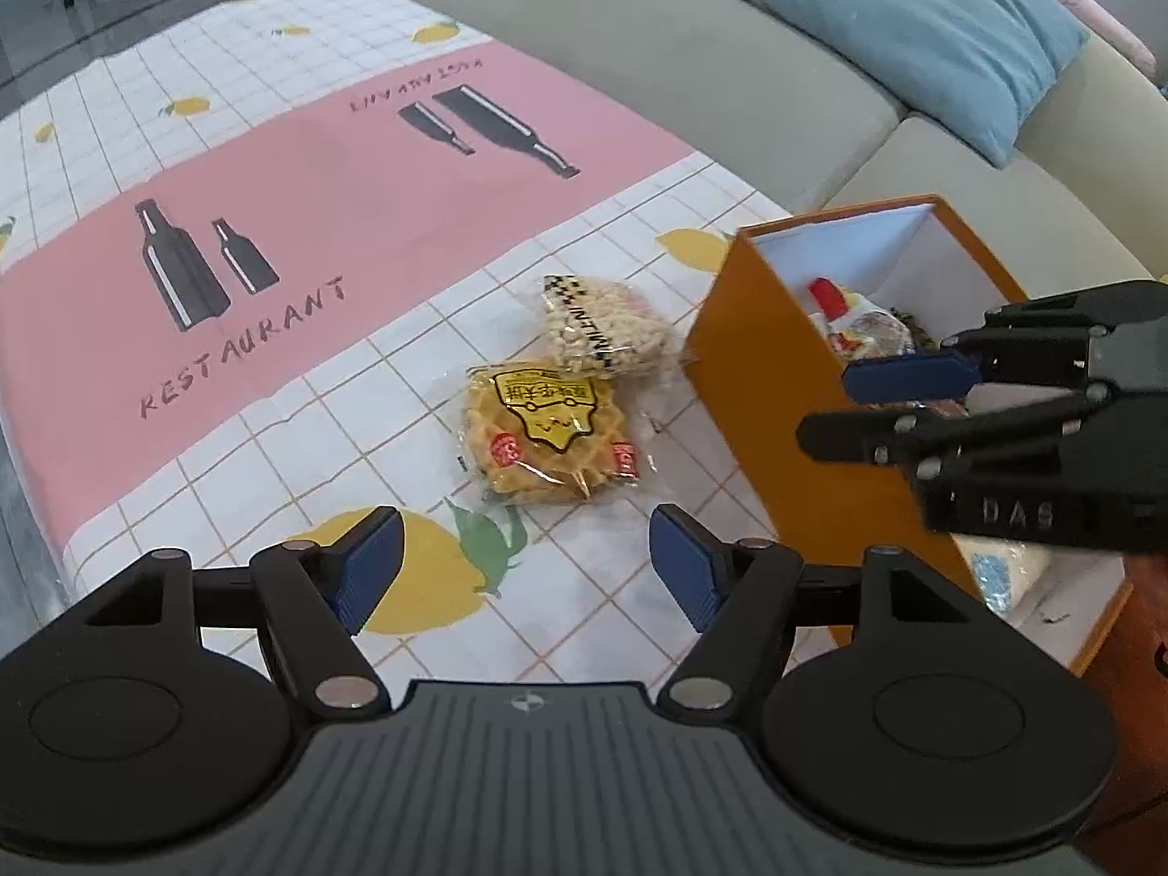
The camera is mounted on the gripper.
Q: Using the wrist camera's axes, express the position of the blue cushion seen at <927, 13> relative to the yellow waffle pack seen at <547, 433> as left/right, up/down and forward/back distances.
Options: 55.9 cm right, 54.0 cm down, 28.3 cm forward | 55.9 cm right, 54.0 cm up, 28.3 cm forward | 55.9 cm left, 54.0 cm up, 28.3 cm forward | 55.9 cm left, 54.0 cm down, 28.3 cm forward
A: 55.9 cm right, 54.0 cm up, 28.3 cm forward
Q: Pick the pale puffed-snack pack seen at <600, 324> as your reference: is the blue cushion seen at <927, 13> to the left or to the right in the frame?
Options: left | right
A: right
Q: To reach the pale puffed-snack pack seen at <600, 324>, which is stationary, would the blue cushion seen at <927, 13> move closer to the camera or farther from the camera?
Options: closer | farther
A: closer
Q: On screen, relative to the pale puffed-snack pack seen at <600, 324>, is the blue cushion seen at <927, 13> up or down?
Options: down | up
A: up
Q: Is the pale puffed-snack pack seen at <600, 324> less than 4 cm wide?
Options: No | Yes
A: No
